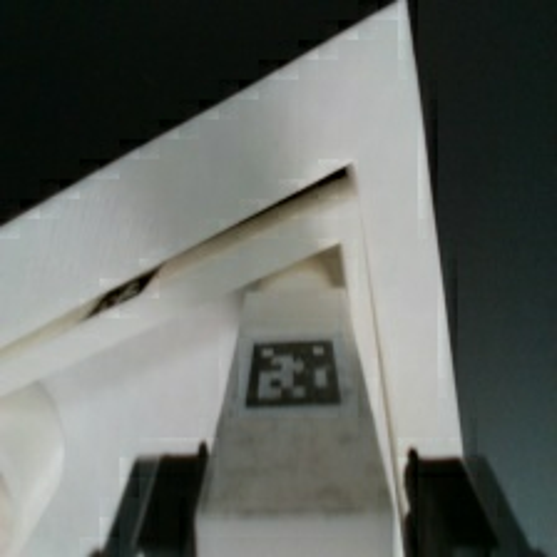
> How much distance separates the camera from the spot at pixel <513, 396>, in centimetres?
15.0 cm
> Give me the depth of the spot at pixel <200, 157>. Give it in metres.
0.113 m
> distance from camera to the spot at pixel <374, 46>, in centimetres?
10.7 cm
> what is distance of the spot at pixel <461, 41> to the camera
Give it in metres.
0.131 m
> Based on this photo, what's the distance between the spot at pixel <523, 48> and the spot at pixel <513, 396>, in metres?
0.071 m
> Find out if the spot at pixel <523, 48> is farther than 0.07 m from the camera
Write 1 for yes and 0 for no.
1
